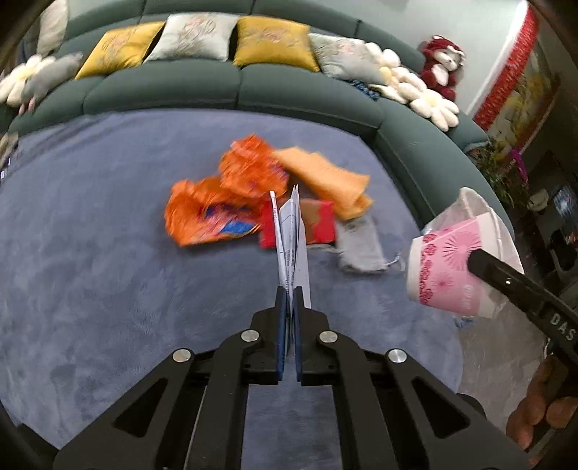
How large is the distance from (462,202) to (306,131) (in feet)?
1.11

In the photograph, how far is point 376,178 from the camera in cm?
40.2

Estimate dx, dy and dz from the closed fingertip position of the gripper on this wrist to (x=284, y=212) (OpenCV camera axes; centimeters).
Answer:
(-0.4, -5.1, 2.7)

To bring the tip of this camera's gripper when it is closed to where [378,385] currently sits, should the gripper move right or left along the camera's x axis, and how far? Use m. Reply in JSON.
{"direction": "right", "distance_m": 0.032}

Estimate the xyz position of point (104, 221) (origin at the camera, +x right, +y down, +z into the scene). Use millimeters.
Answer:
(-229, -17, 204)

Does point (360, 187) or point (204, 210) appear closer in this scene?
point (204, 210)

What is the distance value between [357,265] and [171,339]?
0.711 feet

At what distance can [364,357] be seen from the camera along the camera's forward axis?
65mm

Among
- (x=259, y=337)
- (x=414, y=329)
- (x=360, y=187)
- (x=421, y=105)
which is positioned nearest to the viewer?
(x=259, y=337)

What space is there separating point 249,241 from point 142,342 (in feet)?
0.52

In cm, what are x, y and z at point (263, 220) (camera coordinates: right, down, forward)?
(-2.9, -1.6, 24.9)

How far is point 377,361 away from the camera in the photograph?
6.9 cm

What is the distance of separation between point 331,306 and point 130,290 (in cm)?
21.1

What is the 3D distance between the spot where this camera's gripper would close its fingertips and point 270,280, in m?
0.10

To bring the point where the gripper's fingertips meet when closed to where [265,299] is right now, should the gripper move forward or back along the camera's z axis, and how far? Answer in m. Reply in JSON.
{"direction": "forward", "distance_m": 0.083}

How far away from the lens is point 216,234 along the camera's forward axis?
0.743ft

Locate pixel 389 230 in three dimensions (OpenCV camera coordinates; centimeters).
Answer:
(15.5, -0.7, 32.2)

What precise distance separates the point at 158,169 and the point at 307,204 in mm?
220

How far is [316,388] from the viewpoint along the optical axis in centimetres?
17.2

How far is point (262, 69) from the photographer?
31.55 inches

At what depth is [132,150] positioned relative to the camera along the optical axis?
0.28 meters

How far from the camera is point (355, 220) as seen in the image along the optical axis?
30.4cm

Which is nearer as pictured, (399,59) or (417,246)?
(417,246)

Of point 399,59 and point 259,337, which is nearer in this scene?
point 259,337

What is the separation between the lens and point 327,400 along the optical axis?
16.6cm

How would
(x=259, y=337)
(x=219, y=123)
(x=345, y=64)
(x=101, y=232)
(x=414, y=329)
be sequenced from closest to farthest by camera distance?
(x=259, y=337) → (x=101, y=232) → (x=414, y=329) → (x=219, y=123) → (x=345, y=64)

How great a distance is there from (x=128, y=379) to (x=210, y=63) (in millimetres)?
1104
